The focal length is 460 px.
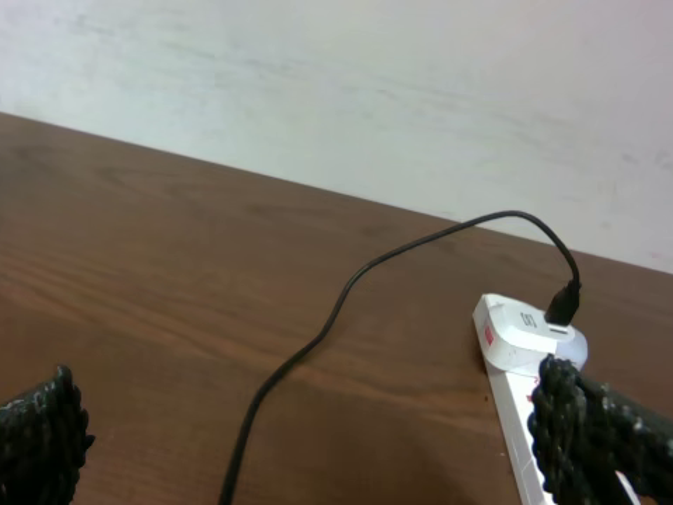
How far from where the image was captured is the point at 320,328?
373mm

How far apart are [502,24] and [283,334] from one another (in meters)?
0.420

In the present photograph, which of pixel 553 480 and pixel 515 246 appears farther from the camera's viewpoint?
pixel 515 246

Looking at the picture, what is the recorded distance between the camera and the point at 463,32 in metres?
0.523

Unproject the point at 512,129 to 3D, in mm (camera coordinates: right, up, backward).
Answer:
(212, 149, -569)

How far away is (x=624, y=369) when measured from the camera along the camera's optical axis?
1.339 feet

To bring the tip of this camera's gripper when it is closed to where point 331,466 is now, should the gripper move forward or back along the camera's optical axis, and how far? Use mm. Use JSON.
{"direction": "forward", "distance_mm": 175}

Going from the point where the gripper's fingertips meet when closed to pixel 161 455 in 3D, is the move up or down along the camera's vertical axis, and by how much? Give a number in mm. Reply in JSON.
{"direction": "down", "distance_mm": 81}

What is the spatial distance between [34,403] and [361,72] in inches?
21.23

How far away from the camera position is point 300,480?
258 mm

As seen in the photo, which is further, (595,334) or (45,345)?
(595,334)

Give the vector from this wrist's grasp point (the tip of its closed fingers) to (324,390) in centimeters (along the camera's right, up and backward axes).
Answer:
(-0.1, -6.2, -22.3)

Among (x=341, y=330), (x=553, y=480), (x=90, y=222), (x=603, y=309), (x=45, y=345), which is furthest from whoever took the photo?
(x=603, y=309)

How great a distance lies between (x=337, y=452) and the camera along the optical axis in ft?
0.913

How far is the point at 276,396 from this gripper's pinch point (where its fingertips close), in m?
0.222

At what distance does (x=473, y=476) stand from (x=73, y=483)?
255mm

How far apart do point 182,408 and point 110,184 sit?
34.3cm

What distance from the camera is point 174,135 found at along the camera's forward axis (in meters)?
0.609

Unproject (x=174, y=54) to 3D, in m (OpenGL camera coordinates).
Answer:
(-0.205, 0.251, -0.556)

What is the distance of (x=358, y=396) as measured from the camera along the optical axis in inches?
12.61

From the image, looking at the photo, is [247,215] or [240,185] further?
[240,185]

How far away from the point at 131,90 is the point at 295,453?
1.715 ft

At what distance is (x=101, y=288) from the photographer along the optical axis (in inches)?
14.19

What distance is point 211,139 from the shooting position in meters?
0.606

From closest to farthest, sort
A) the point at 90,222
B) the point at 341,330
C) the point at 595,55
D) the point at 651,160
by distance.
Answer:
1. the point at 341,330
2. the point at 90,222
3. the point at 595,55
4. the point at 651,160

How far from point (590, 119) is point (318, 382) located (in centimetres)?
46.0

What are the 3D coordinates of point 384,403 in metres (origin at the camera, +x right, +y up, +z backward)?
(0.033, -0.105, -0.321)
